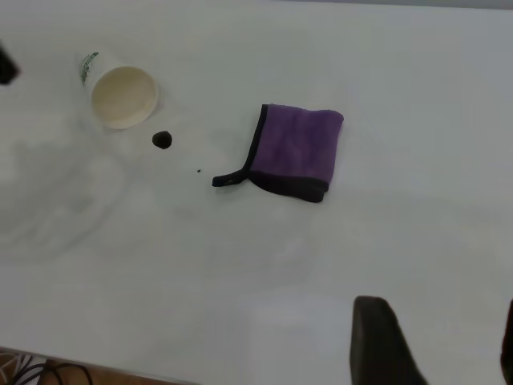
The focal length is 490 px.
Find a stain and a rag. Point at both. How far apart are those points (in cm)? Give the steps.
Stain: pixel (161, 139), depth ≈ 63.7 cm
Rag: pixel (296, 151), depth ≈ 58.9 cm
Difference in the image plane ≈ 17.3 cm
Depth difference = 63.7 − 58.9 = 4.8 cm
Straight-line distance = √(difference in the image plane² + depth difference²) = √(17.3² + 4.8²) = 18.0 cm
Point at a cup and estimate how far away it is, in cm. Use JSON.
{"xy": [120, 95], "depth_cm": 65.9}
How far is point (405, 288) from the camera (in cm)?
49.6
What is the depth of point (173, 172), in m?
0.606
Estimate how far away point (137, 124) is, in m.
0.656
